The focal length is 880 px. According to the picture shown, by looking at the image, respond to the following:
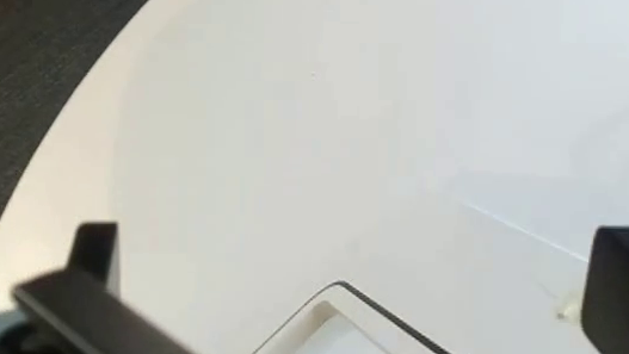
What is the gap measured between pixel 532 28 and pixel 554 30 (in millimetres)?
12

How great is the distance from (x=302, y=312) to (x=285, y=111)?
0.391ft

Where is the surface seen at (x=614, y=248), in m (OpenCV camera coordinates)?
(0.052, 0.012, 0.164)

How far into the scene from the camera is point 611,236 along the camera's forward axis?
166 mm

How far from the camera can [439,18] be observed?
20.39 inches

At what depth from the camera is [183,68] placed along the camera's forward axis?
1.658 ft

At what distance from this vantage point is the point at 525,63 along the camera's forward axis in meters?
0.526

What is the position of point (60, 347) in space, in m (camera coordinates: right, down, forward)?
(-0.031, 0.021, 0.104)

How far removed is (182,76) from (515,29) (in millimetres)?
194

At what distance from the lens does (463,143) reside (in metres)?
0.527

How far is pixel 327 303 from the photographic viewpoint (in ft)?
1.711

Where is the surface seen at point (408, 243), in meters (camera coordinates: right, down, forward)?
(0.054, 0.039, 0.529)

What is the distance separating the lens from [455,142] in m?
0.527

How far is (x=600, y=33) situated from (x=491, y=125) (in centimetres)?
8.1

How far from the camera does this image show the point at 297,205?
0.521 m

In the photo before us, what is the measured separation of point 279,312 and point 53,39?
0.837m

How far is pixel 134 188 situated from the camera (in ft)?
1.674
